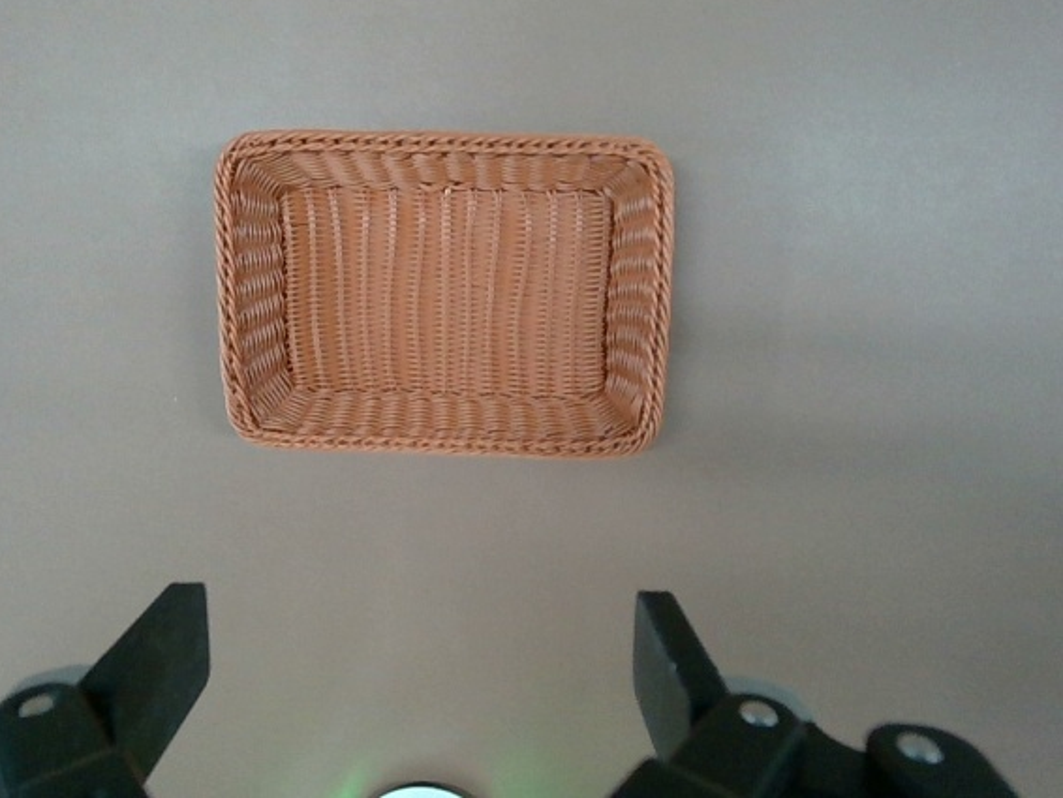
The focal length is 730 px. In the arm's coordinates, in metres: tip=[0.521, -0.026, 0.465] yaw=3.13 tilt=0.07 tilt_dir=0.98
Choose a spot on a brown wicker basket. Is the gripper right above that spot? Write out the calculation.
Brown wicker basket: pixel (444, 143)
Where the gripper would land: (475, 350)
Offset right in the picture ~ -0.018 m
Offset up in the picture ~ 0.164 m
Picture right, in the arm's axes = (cos(yaw), sin(yaw)) = (cos(3.13), sin(3.13)) = (-1.000, 0.012)
Picture up, in the arm's axes = (-sin(yaw), cos(yaw)) = (-0.012, -1.000)
Move = offset right * picture right + offset up * picture up = -0.018 * (-1.000, 0.012) + 0.164 * (-0.012, -1.000) = (0.016, -0.164) m
New position = tip + move = (0.521, -0.026) + (0.016, -0.164) = (0.537, -0.190) m
Length of the move = sqrt(0.016**2 + (-0.164)**2) = 0.165 m
Lined up (within 0.02 m)? 0.165 >= 0.02, so no
